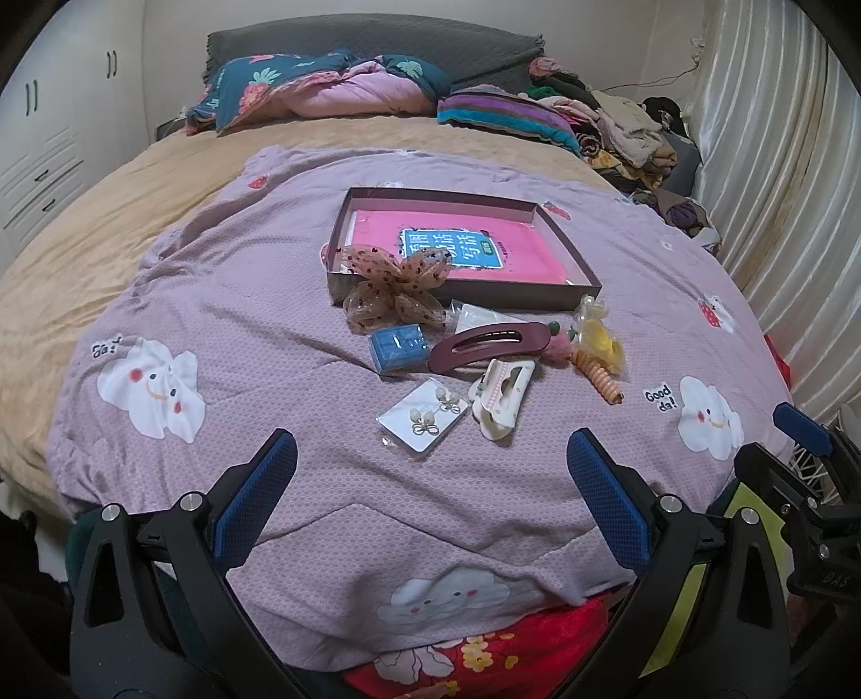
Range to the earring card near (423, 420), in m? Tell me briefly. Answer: The estimated depth of the earring card near (423, 420) from the camera is 0.233 metres.
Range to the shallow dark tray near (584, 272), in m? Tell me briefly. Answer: The estimated depth of the shallow dark tray near (584, 272) from the camera is 0.377 metres.
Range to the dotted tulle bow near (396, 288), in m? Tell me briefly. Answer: The estimated depth of the dotted tulle bow near (396, 288) from the camera is 0.286 metres.
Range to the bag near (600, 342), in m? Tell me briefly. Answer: The estimated depth of the bag near (600, 342) from the camera is 0.298 metres.
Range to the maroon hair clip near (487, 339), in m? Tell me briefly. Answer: The estimated depth of the maroon hair clip near (487, 339) from the camera is 0.282 metres.
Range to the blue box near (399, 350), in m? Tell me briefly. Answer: The estimated depth of the blue box near (399, 350) from the camera is 0.263 metres.
